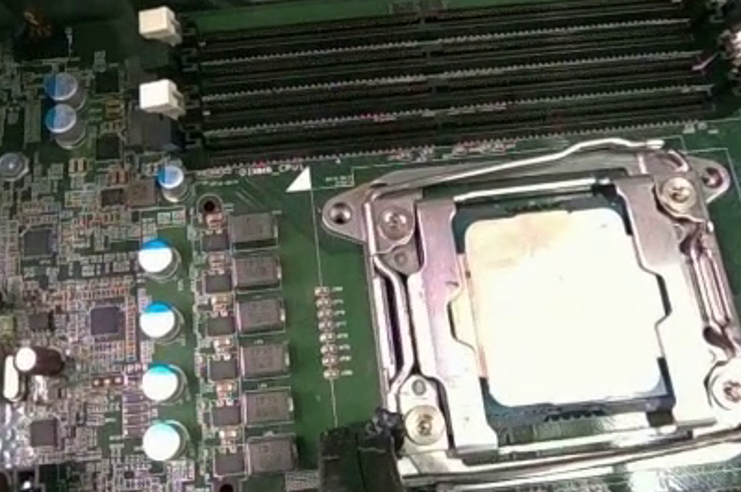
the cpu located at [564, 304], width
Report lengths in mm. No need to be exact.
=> Approx. 49mm
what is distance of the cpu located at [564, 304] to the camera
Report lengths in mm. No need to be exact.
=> Approx. 169mm
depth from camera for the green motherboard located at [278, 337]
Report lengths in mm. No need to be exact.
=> Approx. 174mm
